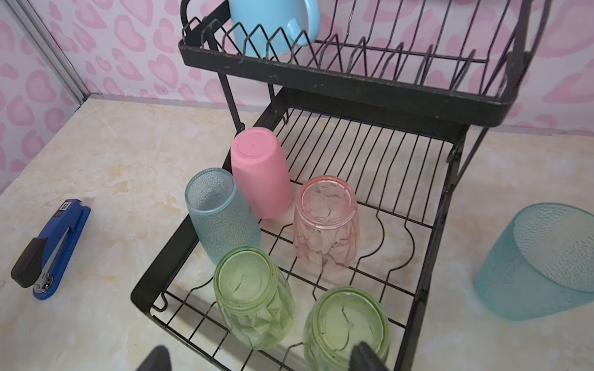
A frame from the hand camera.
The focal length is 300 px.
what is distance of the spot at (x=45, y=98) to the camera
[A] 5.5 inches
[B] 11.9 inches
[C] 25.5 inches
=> C
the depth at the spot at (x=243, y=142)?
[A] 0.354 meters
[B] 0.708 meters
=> A
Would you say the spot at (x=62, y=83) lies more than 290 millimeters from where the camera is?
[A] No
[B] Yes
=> B
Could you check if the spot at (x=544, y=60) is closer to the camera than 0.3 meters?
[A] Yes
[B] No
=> B
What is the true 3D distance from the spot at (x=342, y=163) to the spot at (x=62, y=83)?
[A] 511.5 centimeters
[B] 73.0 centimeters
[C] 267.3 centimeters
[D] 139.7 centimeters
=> B
